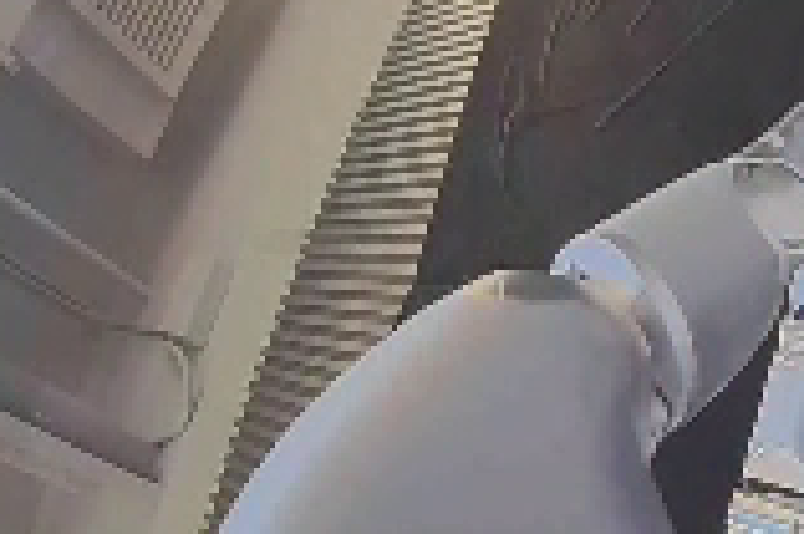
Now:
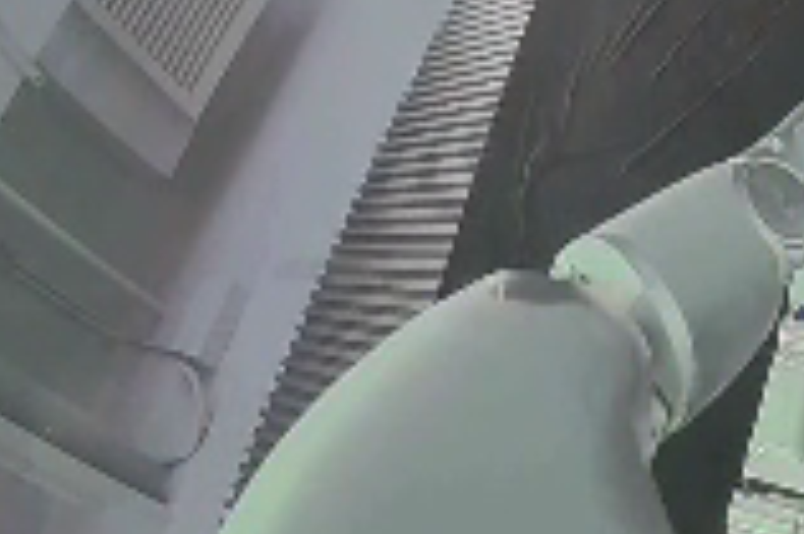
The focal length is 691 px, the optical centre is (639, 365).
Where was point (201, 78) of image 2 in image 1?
[178, 56]
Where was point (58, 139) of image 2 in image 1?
[36, 125]
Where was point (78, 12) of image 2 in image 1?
out of view
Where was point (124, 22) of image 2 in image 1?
[99, 4]
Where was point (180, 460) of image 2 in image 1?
[170, 438]
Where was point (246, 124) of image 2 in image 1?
[225, 99]
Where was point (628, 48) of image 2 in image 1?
[604, 2]
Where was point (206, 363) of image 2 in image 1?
[192, 341]
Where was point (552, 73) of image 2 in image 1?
[528, 31]
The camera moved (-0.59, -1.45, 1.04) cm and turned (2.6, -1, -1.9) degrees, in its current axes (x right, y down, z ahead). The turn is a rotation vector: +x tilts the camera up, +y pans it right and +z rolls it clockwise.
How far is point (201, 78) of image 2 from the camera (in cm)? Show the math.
Same point in image 1: (178, 56)
Lens distortion: too large to triangulate
Depth by eye ≈ 167.4 cm
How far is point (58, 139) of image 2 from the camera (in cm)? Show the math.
Same point in image 1: (36, 125)
Lens distortion: too large to triangulate
Depth by eye ≈ 141.2 cm
